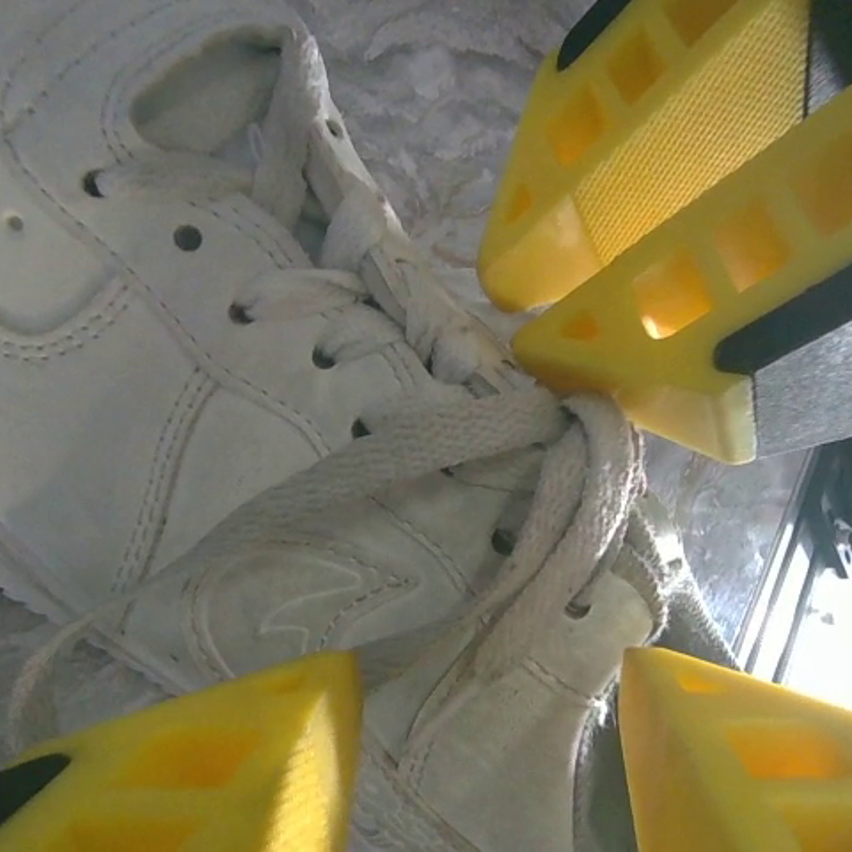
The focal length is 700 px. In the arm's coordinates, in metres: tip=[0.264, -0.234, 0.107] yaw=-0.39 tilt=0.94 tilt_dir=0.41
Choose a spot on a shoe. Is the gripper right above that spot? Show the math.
Shoe: pixel (201, 403)
Where the gripper would land: (435, 677)
Error right in the picture ≈ -0.028 m
Error up in the picture ≈ 0.039 m
Picture right, in the arm's axes = (cos(yaw), sin(yaw)) = (cos(-0.39), sin(-0.39)) = (0.925, -0.380)
Picture up, in the arm's axes = (-sin(yaw), cos(yaw)) = (0.380, 0.925)
Move = error right × picture right + error up × picture up = -0.028 × (0.925, -0.380) + 0.039 × (0.380, 0.925) = (-0.011, 0.047) m
Goal = tip + move = (0.264, -0.234) + (-0.011, 0.047) = (0.253, -0.187) m
Length of the move = √((-0.011)² + 0.047²) = 0.048 m
Lined up (within 0.02 m)? 0.048 ≥ 0.02, so no
